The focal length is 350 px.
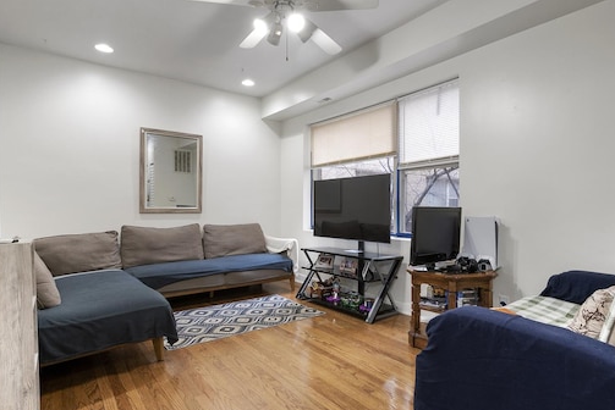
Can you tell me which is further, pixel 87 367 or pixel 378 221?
pixel 378 221

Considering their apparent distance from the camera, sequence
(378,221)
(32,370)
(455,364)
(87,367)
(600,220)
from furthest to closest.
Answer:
(378,221), (87,367), (600,220), (32,370), (455,364)

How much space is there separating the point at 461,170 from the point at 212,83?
3447mm

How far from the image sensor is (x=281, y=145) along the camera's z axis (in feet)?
18.2

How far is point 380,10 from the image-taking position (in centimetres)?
283

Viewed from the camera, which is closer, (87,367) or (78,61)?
(87,367)

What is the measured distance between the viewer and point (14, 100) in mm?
3856

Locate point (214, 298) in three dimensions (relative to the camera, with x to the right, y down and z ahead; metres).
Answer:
(-1.09, 1.12, 4.33)

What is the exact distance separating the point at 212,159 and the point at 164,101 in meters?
0.92

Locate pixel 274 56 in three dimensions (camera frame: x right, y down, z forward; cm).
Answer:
(-34, -163, 385)

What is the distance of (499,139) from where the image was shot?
2735 mm

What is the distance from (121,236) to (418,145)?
3.46 m

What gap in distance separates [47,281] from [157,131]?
8.36 ft

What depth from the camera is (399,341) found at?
113 inches

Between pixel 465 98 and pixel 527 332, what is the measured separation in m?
2.31

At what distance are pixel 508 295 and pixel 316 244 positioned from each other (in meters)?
2.61

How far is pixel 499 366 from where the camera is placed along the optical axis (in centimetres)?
132

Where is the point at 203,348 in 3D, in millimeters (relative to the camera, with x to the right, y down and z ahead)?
(-811, 1142, 2886)

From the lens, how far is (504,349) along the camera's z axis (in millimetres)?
1301

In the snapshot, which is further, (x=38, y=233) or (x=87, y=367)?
(x=38, y=233)

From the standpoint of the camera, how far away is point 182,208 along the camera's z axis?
4724 millimetres

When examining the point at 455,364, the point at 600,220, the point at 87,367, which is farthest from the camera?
the point at 87,367

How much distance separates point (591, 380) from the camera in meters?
1.06
